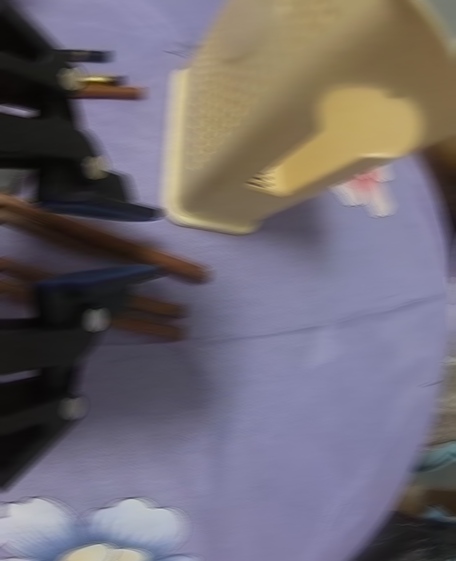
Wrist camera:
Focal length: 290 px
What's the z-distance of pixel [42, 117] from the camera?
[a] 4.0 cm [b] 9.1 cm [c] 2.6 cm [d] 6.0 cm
[d]
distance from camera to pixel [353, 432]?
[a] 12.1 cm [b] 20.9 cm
[b]
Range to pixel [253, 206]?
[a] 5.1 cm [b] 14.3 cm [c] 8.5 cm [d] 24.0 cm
[b]
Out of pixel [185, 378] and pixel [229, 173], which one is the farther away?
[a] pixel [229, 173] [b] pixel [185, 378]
[b]
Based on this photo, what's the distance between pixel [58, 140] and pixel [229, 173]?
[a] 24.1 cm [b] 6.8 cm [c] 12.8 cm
[b]
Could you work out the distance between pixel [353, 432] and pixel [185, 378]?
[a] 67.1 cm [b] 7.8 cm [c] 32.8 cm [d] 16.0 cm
[d]
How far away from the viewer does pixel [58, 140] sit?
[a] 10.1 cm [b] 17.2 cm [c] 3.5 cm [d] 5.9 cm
[d]
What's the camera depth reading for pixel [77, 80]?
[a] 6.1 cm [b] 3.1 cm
[a]
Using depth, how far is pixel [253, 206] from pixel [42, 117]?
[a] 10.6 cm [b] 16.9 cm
[a]
